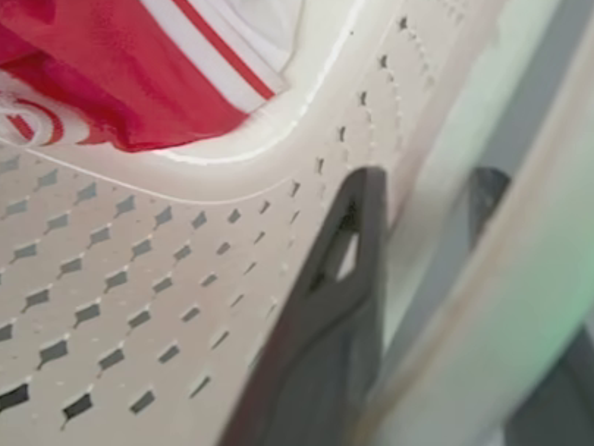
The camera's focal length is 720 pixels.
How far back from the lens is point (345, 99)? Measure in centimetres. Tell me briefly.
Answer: Point (345, 99) lies at roughly 24.1cm from the camera.
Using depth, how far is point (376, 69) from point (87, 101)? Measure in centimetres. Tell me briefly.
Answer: Measured in 3D, the distance from point (376, 69) to point (87, 101) is 10.1cm.
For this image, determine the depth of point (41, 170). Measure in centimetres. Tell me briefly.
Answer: From the viewpoint of this photo, point (41, 170) is 24.9cm away.
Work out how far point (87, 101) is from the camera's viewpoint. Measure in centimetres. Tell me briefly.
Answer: Point (87, 101) appears at a camera distance of 25.8cm.
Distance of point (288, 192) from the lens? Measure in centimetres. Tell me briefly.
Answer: Relative to the camera, point (288, 192) sits at a depth of 24.2cm.
